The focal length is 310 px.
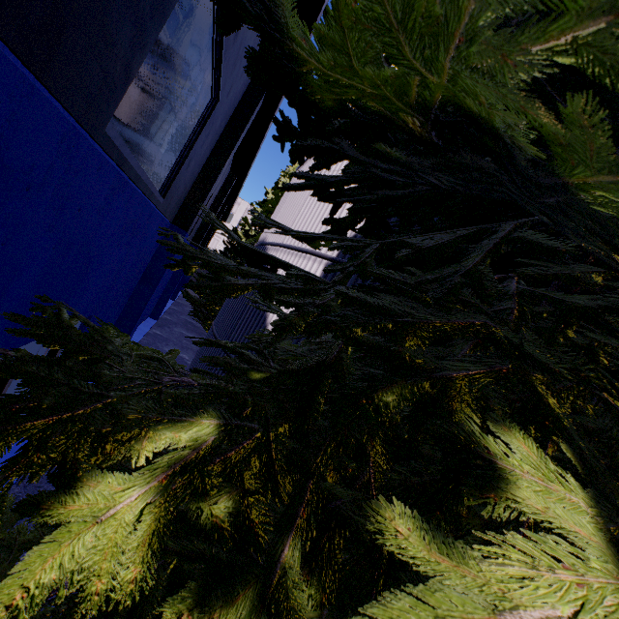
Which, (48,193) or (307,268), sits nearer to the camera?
(48,193)

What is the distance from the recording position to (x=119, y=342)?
2461 millimetres

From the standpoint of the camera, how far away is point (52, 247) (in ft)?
10.8

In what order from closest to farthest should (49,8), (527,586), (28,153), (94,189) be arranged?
(527,586), (49,8), (28,153), (94,189)

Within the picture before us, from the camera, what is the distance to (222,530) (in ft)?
4.91

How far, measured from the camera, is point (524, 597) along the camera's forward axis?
0.82 meters

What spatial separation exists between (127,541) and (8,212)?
2.53m

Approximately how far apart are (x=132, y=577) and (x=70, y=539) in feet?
0.97

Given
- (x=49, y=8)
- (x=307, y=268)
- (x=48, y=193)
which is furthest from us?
(x=307, y=268)

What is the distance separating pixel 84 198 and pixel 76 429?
9.45 ft

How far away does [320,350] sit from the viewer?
10.6 feet

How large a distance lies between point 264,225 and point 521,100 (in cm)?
356

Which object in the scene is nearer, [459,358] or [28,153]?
[459,358]

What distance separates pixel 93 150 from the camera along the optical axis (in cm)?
304

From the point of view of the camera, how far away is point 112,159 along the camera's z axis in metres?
3.53

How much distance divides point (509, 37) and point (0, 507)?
2.19m

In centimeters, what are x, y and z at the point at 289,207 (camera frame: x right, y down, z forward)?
(-58, -296, 898)

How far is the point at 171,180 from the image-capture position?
22.3 feet

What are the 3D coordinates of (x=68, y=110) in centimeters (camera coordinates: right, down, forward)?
(-187, -154, 240)

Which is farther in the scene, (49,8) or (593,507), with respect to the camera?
(49,8)

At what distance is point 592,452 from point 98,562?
7.46ft

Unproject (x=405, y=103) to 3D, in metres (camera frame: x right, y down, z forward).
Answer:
(0.39, -0.84, 1.26)

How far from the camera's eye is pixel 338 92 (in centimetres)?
138
